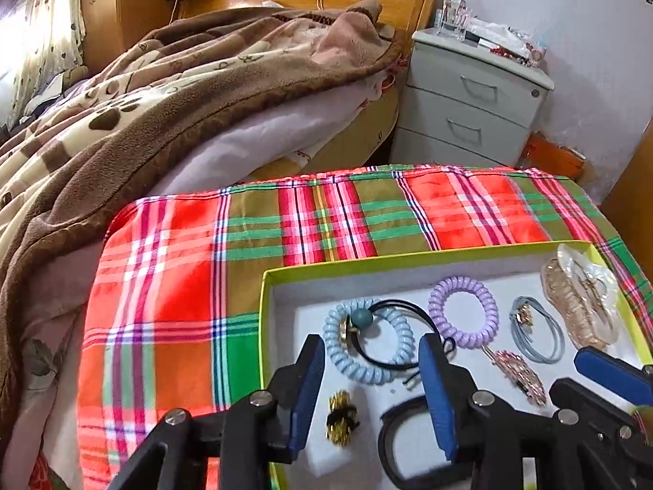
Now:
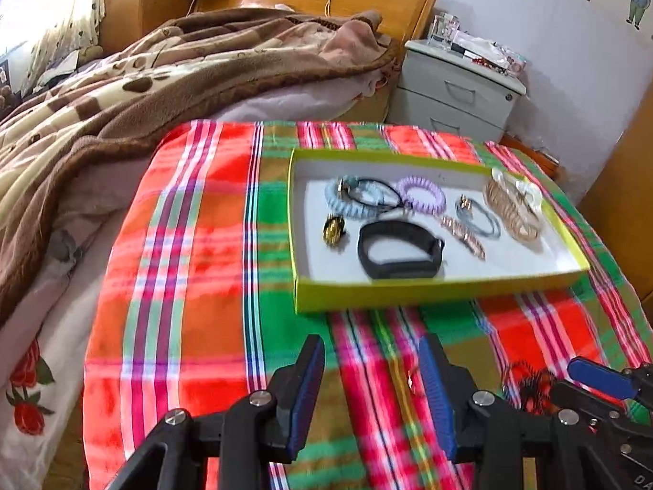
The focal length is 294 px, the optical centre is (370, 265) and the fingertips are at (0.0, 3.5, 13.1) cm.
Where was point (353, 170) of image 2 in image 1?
[365, 285]
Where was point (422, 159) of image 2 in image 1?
[465, 245]
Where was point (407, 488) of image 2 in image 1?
out of view
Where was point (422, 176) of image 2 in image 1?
[465, 274]
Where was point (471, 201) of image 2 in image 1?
[530, 303]
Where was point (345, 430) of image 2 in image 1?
out of view
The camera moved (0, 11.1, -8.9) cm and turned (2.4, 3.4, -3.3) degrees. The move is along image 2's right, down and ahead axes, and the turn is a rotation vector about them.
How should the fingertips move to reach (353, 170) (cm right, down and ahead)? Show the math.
In image 1: (365, 285)
Lens distortion: small
With the camera's turn undone = (365, 285) rotated by (-2.4, -3.4, 3.3) degrees = (346, 297)
Parallax in y = 297 − 170 = 127 px
Pixels from centre = 297 − 265 = 32 px
Depth = (focal length × move down − pixels from centre × move ahead) ÷ parallax = (294 × 11.1 − 32 × (-8.9)) ÷ 127 = (3263.4 − (-284.8)) ÷ 127 = 3548.2 ÷ 127 = 27.9 cm
Right of the camera ≈ -1.6 cm
Down from the camera ≈ -9.4 cm
From the fingertips = (right, down, depth) − fingertips = (-1.6, -9.4, 27.9) − (0.0, 3.5, 13.1) = (-1.6, -12.9, 14.8) cm
Between the fingers? no
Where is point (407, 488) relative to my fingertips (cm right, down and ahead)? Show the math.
In image 1: out of view, so can't triangulate
Depth by eye ≈ 12.6 cm
Right of the camera ≈ 2.0 cm
Down from the camera ≈ 12.1 cm
From the fingertips = (right, down, depth) − fingertips = (2.0, 12.1, 12.6) − (0.0, 3.5, 13.1) = (2.0, 8.6, -0.5) cm
Between the fingers? no
